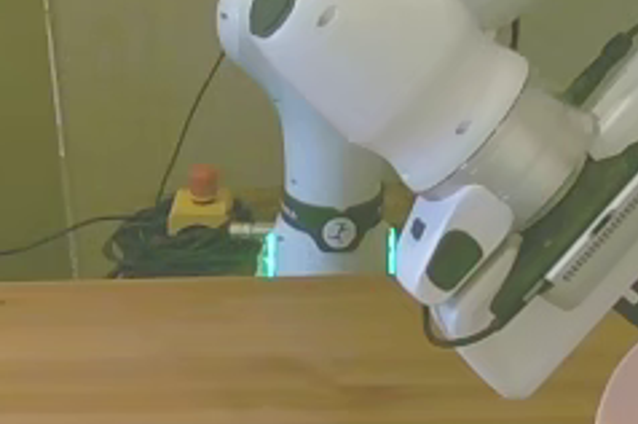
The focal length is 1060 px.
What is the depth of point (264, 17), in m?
0.53
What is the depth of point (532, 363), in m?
0.58
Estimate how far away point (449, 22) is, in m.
0.51
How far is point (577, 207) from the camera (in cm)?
55.9
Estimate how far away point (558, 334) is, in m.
0.58
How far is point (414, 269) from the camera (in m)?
0.57
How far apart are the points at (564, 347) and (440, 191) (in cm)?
11.6
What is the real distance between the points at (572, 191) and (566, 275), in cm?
4.8
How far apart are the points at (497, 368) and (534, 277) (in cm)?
5.3
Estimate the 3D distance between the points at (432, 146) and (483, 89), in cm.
3.5
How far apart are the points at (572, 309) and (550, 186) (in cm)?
8.0
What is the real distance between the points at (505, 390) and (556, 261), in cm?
7.5
